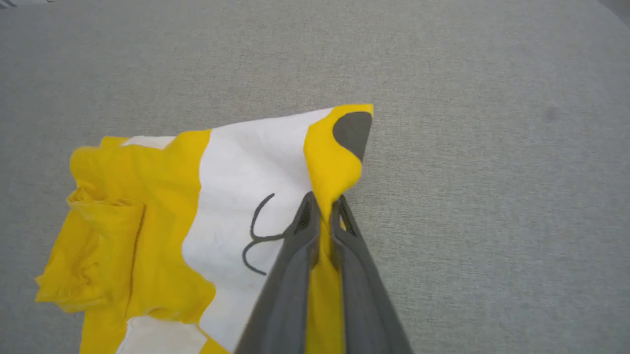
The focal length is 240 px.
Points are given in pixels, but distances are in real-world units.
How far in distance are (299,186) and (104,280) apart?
0.145 metres

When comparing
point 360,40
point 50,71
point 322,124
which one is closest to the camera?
point 322,124

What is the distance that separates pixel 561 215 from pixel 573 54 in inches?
6.82

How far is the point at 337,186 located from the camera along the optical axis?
0.339 feet

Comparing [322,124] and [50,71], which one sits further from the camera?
[50,71]

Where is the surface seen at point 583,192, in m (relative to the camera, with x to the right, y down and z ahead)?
(0.203, 0.012, 0.176)

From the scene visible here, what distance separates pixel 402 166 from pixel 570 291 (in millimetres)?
138

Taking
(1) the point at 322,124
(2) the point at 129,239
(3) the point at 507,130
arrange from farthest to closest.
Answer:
1. (3) the point at 507,130
2. (2) the point at 129,239
3. (1) the point at 322,124

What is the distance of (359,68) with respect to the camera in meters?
0.224

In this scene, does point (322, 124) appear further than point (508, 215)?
No

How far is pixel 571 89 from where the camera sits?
0.209 m

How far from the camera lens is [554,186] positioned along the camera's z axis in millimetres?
178

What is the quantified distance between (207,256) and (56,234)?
17.5 centimetres

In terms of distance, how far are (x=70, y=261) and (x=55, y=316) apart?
0.215 ft

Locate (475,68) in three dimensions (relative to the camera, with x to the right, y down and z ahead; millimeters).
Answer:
(145, -98, 219)

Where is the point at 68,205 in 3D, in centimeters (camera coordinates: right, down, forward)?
(-21.1, 2.5, 19.9)

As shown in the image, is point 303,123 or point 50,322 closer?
point 303,123

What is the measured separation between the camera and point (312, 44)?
0.786 ft

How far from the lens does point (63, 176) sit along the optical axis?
208mm

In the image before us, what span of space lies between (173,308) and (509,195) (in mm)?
235

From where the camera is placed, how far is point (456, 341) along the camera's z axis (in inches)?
5.91

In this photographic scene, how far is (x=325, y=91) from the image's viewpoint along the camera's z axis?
0.216 m

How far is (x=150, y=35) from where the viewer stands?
267mm
